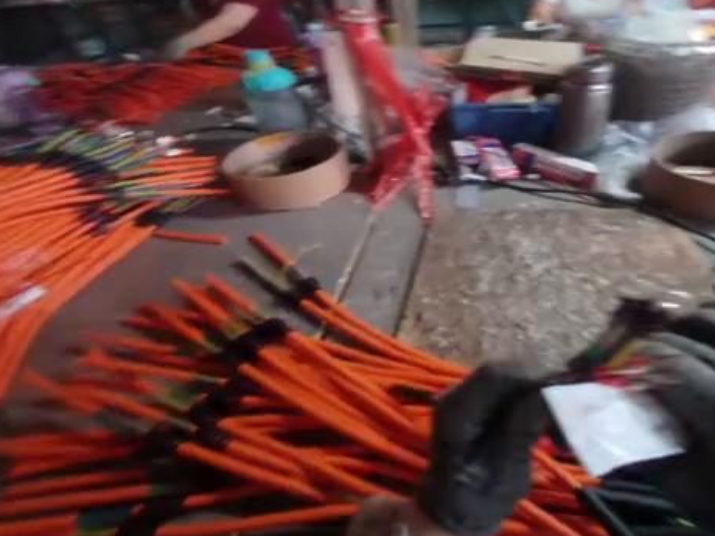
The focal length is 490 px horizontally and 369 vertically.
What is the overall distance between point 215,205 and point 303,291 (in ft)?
1.19

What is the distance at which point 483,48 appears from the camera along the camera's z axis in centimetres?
99.7

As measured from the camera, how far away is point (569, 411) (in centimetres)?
19.1

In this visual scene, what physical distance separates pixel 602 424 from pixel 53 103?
1656mm

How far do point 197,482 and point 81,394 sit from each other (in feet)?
0.58

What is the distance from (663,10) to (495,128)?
38.1 centimetres

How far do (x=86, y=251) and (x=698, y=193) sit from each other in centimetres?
91.3

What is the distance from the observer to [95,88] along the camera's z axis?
1453mm

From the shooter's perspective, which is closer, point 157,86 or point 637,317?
point 637,317

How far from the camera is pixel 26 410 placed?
66.2 centimetres

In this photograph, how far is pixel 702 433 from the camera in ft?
0.62

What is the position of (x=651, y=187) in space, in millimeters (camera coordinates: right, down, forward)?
(463, -165, 689)

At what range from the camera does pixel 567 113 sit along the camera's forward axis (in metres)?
0.72

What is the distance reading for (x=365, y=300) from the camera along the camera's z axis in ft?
2.16

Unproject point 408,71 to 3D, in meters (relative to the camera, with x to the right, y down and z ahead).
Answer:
(0.110, -0.564, 0.979)

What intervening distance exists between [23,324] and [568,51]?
1.16 m

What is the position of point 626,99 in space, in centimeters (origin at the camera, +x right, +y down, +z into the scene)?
(45.8, -37.6, 72.3)

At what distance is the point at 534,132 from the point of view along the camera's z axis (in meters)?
0.83

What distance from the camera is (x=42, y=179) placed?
0.73m
